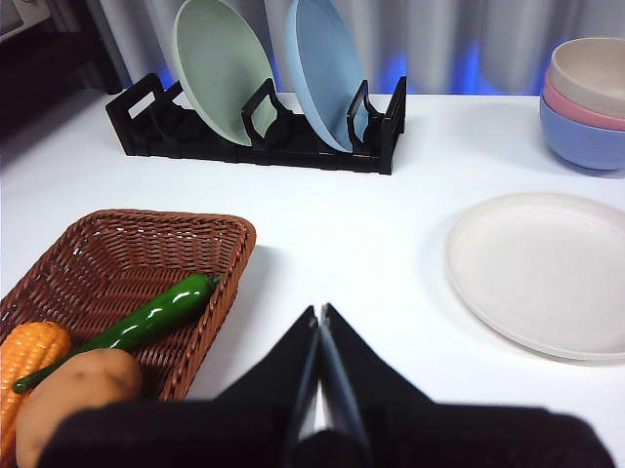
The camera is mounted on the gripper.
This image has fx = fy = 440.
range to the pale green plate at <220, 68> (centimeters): 60
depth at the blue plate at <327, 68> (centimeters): 58
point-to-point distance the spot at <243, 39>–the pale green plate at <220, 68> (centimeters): 7
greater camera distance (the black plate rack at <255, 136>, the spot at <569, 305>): black plate rack at <255, 136>
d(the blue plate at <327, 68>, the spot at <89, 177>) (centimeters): 37
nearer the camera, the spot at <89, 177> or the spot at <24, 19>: spot at <89, 177>
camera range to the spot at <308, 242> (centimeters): 49
